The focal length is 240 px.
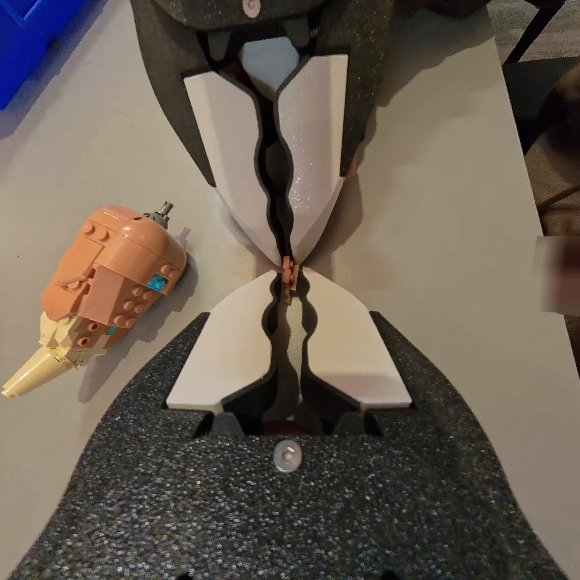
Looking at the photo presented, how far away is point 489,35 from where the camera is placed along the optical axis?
19.5 cm

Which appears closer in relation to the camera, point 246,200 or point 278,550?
point 278,550

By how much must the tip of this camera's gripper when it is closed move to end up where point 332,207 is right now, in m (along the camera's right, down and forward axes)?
(0.022, -0.032, -0.024)

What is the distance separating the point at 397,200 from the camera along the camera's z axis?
0.534ft

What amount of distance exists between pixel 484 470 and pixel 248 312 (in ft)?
0.254

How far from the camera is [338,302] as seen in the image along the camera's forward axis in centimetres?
10.0

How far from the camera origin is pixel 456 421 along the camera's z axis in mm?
60

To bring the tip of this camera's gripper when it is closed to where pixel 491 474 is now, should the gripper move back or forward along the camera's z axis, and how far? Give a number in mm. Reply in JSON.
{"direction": "back", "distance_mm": 94}

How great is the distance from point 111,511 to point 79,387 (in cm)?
13.5

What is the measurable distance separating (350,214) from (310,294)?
83 millimetres

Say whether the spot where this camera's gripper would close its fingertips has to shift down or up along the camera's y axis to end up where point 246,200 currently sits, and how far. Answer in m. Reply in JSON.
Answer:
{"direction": "up", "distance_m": 0.034}

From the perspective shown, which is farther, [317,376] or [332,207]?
[332,207]

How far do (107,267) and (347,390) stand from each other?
4.38 inches

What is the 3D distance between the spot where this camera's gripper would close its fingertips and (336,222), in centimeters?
5.0

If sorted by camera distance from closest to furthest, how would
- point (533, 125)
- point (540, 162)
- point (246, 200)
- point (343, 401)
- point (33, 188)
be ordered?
1. point (343, 401)
2. point (246, 200)
3. point (33, 188)
4. point (540, 162)
5. point (533, 125)

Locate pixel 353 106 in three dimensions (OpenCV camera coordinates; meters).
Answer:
(0.025, -0.072, 0.095)

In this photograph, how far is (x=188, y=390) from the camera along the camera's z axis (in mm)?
67

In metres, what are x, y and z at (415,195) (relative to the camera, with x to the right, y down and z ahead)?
(0.084, -0.063, 0.163)

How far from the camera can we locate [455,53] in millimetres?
192

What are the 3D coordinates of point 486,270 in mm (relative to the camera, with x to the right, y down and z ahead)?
(120, -12, 148)

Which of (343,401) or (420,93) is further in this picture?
(420,93)

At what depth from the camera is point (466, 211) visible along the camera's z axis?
0.158m

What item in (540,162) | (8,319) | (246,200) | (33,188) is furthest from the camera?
(540,162)

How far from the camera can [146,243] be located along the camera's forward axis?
115 mm

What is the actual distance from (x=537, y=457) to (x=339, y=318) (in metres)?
0.132

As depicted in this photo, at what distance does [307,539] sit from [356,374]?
39mm

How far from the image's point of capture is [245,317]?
0.093 m
